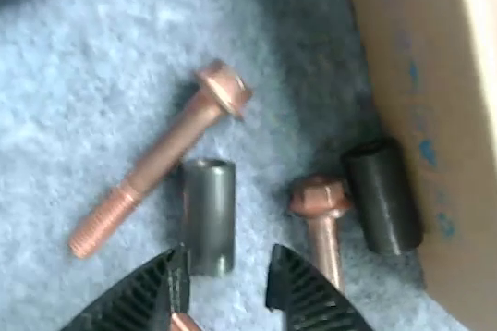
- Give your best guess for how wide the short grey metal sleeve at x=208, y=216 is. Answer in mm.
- Around 16 mm, I'd say.
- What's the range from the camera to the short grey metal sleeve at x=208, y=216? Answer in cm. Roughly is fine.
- The depth is 13 cm.
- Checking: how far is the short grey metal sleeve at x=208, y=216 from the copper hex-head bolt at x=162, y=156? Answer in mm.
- That's roughly 23 mm.
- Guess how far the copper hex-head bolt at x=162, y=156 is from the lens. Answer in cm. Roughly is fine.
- The copper hex-head bolt at x=162, y=156 sits about 13 cm away.
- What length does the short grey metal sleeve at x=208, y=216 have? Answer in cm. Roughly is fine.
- Best guess, 4 cm.
